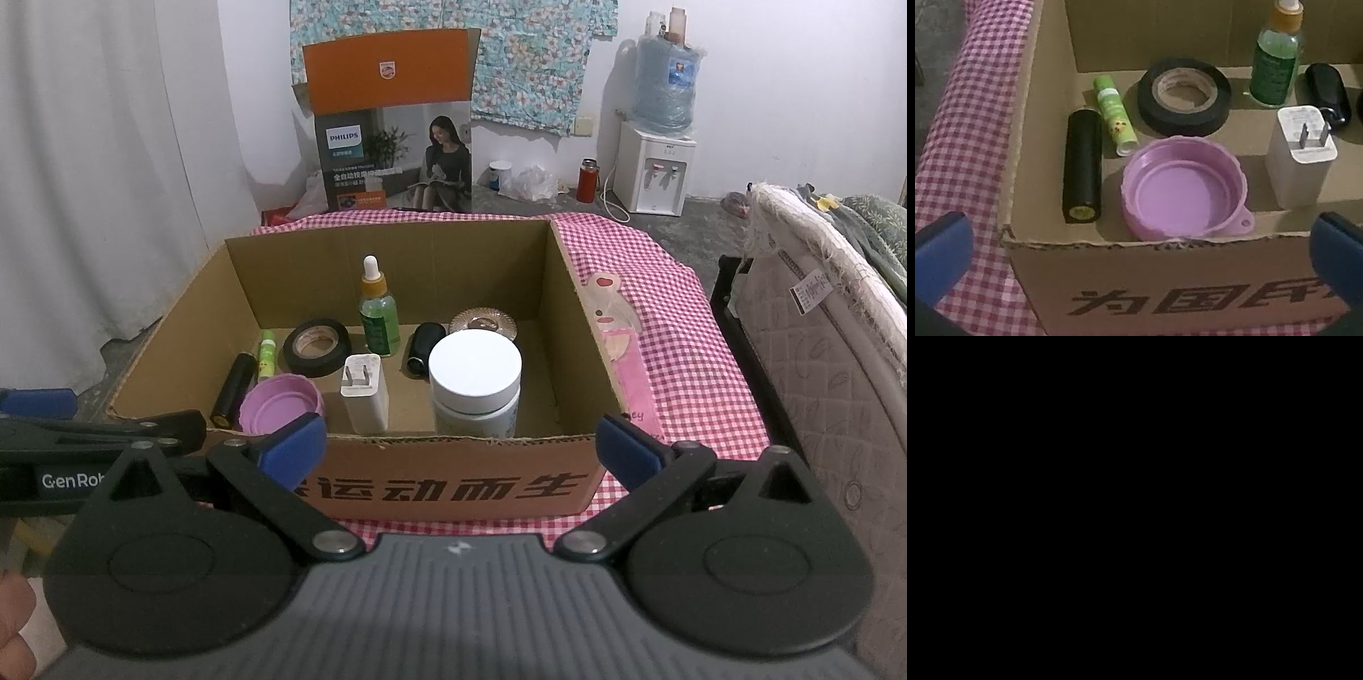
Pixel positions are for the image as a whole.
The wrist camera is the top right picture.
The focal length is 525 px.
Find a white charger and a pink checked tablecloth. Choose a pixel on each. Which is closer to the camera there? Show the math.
White charger: pixel (1301, 161), depth ≈ 28.2 cm
Pink checked tablecloth: pixel (970, 66), depth ≈ 40.4 cm
Depths: 28.2 < 40.4
Answer: white charger
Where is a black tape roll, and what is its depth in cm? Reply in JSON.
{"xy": [1184, 97], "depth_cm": 37.6}
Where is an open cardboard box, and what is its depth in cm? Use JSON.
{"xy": [1278, 290], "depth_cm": 21.7}
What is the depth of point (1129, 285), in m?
0.201
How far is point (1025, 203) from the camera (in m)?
0.210
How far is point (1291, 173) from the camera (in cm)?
29.2
